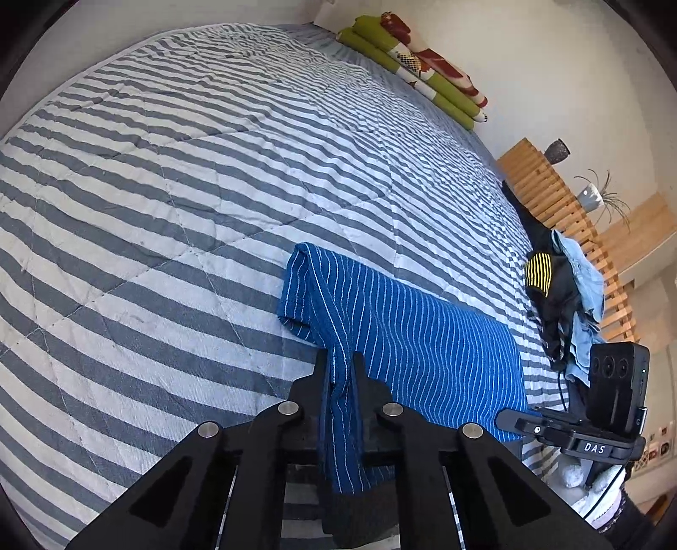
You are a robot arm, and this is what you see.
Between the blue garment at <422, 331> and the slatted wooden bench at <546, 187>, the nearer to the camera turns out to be the blue garment.
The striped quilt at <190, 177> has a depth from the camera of 0.149 m.
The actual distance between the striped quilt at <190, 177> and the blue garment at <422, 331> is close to 0.190 m.
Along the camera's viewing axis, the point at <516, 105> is 1.188 m out.
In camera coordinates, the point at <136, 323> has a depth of 0.099 m.
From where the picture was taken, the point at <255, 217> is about 0.164 m away.
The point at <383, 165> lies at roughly 0.289 m from the camera.
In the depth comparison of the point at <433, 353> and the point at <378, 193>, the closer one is the point at <433, 353>.
